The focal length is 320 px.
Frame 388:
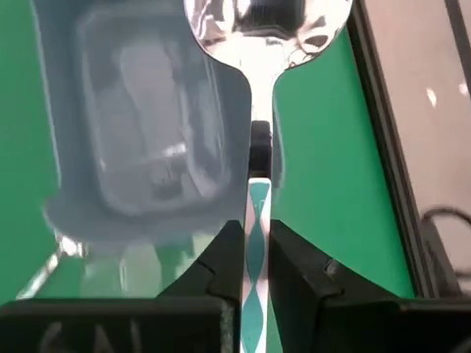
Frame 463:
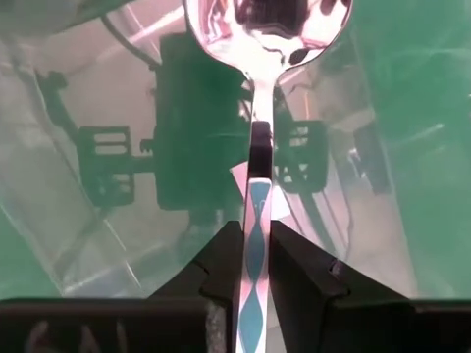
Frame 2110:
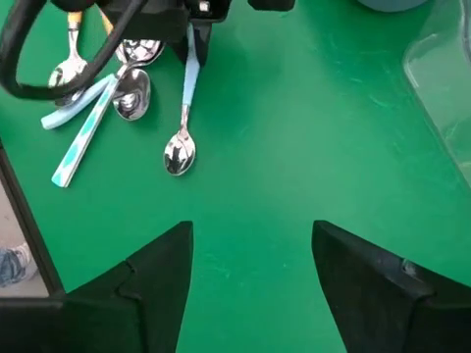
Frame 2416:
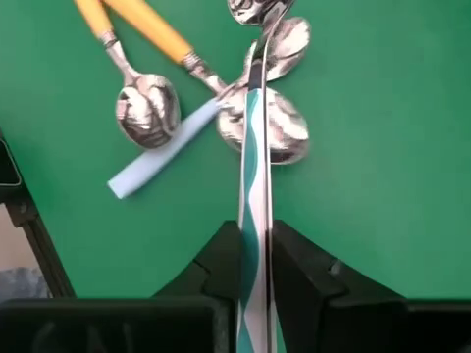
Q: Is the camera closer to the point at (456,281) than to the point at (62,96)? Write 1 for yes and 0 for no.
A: 1
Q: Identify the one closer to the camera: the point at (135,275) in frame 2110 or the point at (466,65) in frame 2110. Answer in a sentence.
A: The point at (135,275) in frame 2110 is closer to the camera.
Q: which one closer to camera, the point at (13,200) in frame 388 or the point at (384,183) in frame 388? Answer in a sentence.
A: The nearer one is the point at (13,200) in frame 388.
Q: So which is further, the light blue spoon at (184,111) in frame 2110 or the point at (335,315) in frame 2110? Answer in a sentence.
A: The light blue spoon at (184,111) in frame 2110, it's more distant.
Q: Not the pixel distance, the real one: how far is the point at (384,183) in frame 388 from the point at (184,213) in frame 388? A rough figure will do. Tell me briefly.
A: Estimated: 24cm.
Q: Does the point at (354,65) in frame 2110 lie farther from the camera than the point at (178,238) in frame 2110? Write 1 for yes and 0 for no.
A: 1
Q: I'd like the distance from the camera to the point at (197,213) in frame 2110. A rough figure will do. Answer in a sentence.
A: I'd say 30cm.
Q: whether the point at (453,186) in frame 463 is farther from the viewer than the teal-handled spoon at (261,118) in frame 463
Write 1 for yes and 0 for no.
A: 1
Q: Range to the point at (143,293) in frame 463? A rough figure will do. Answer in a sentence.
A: It's about 13cm away.
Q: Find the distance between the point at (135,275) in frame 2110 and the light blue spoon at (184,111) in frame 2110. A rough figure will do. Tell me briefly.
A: Best guess: 26cm.
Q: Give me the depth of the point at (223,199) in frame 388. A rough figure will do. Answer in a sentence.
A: I'd estimate 35cm.
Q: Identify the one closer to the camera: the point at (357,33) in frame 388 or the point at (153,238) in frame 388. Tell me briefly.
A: Closer: the point at (153,238) in frame 388
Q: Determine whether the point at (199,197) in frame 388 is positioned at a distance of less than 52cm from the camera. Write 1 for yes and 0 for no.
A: 1
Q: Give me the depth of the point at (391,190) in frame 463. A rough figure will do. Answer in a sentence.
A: I'd estimate 13cm.
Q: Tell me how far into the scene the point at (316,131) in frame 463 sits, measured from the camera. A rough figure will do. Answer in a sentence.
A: It's about 12cm away.
